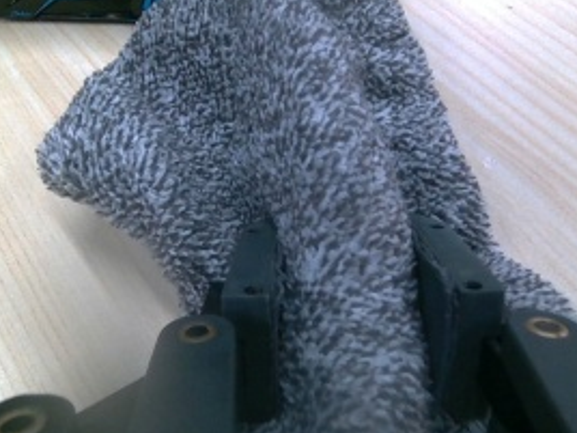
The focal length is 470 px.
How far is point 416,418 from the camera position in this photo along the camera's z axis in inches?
2.77

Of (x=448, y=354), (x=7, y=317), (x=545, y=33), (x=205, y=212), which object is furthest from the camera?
(x=545, y=33)

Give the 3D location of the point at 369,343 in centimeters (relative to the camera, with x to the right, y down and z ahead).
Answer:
(1.3, 2.0, 7.3)

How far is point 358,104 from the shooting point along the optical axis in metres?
0.09

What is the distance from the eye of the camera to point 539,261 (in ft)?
0.39

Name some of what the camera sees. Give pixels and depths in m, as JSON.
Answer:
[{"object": "crumpled grey cloth", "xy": [276, 110], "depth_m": 0.089}]

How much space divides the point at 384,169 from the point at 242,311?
35 mm

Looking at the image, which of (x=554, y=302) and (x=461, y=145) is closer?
(x=554, y=302)

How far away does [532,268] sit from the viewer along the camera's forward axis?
11.7 cm

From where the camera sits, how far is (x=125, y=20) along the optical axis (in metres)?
0.17

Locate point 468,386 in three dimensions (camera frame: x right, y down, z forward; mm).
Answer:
(28, 26, 71)

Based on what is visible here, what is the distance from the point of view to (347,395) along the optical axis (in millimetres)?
71

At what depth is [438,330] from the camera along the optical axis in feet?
0.24

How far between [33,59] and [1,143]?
3.6 cm

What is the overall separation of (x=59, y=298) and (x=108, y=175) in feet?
0.15

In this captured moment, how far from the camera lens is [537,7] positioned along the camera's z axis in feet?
0.53

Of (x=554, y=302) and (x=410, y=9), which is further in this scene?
(x=410, y=9)
